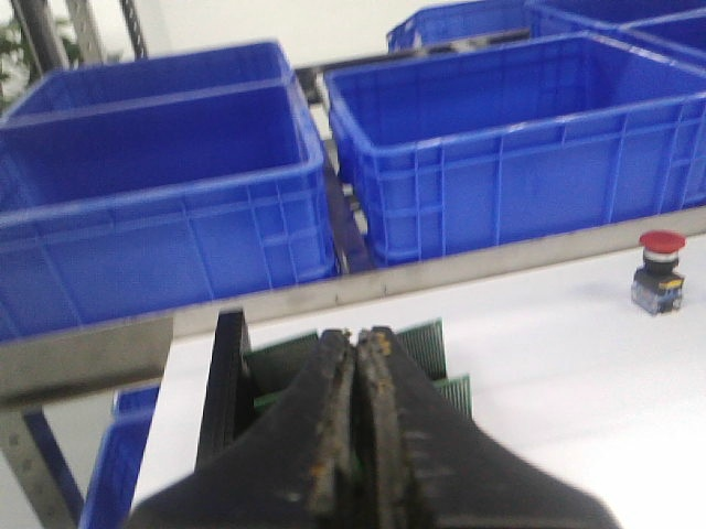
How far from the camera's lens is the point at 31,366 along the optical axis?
0.58 meters

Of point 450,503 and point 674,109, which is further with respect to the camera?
point 674,109

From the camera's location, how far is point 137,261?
0.56 m

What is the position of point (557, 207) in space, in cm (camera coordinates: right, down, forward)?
(23.6, -3.7, 62.8)

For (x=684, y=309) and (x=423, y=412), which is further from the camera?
(x=684, y=309)

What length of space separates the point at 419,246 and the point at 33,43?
1.01 m

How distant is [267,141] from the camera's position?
82.7cm

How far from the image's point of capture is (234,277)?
0.59 m

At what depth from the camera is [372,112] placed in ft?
2.76

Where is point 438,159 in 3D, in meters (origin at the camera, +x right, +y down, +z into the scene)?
(0.088, -0.084, 0.560)

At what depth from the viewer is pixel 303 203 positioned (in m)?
0.56

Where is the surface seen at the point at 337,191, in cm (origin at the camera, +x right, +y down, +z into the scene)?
(-2.5, -7.2, 79.2)

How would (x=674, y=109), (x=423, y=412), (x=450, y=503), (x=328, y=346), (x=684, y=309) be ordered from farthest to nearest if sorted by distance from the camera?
1. (x=674, y=109)
2. (x=684, y=309)
3. (x=328, y=346)
4. (x=423, y=412)
5. (x=450, y=503)

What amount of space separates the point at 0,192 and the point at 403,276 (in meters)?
0.54

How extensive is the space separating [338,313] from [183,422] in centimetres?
20.1

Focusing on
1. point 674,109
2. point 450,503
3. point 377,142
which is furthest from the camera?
point 377,142

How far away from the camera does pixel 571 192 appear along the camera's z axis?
620 mm

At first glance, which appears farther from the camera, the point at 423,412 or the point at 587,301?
the point at 587,301

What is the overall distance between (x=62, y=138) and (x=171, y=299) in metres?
0.35

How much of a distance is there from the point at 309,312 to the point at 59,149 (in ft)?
1.49

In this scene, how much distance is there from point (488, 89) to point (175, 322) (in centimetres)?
58.7

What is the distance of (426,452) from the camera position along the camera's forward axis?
0.07m

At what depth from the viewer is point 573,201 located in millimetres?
628
